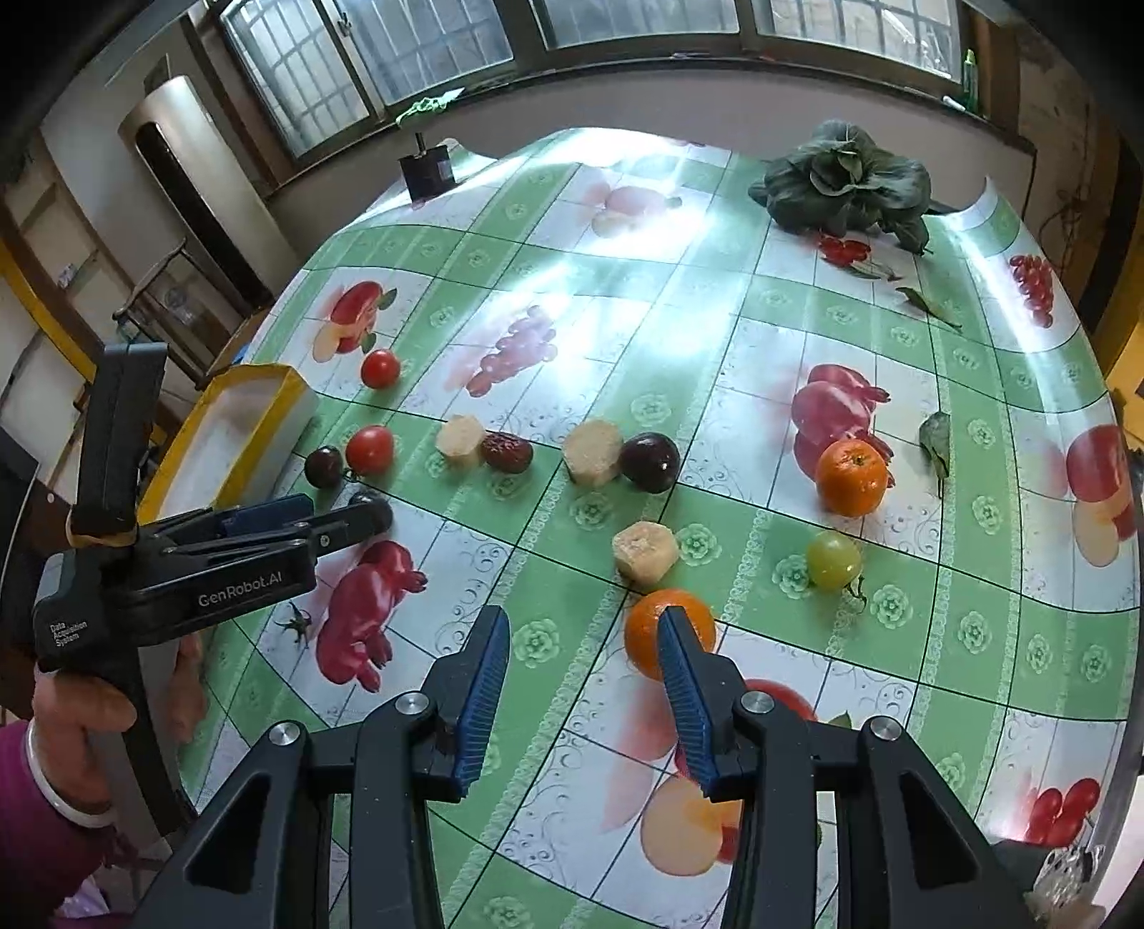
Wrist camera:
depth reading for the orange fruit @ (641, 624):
159 millimetres.
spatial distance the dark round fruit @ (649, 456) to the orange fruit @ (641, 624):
77 millimetres.
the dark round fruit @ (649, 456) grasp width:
28 millimetres.
